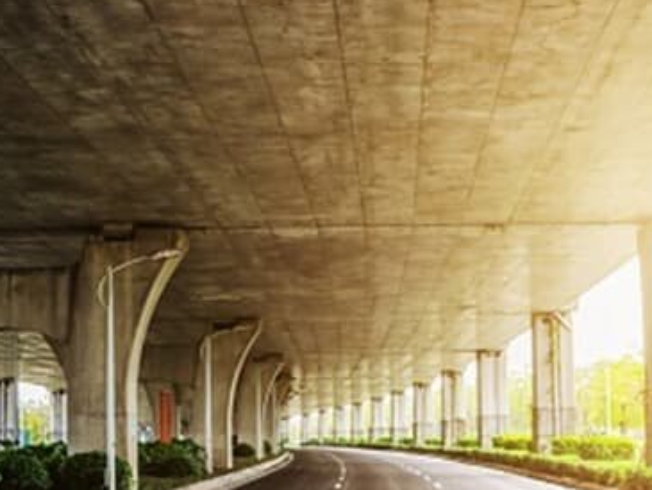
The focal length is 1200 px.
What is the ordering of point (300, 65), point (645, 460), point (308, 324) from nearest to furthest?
point (300, 65), point (645, 460), point (308, 324)

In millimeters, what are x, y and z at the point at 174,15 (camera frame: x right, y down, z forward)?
(-1966, -3084, 17321)

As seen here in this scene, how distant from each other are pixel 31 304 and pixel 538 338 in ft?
90.2

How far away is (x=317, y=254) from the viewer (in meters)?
39.7

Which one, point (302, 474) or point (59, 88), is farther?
point (302, 474)

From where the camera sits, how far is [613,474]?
105 feet

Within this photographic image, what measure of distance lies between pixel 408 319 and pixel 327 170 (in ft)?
107

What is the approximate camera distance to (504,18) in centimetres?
1699

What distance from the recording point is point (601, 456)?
43.0m

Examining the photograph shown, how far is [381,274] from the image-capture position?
4405 cm

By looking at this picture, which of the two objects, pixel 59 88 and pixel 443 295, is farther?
pixel 443 295

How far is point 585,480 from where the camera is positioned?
3667 centimetres

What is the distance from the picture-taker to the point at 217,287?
48292mm

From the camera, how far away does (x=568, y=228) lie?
34.7 m

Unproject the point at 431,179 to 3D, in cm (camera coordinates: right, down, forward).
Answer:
(246, -149, 2781)

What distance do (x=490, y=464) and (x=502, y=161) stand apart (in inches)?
1420

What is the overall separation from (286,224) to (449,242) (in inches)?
233

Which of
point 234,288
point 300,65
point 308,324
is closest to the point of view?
point 300,65

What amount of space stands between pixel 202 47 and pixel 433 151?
7.60 m

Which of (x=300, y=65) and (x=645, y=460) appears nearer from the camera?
(x=300, y=65)

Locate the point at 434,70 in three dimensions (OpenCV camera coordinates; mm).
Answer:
(1776, -2759, 19407)

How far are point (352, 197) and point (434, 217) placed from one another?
3.35 meters

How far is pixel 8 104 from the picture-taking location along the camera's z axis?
2233cm
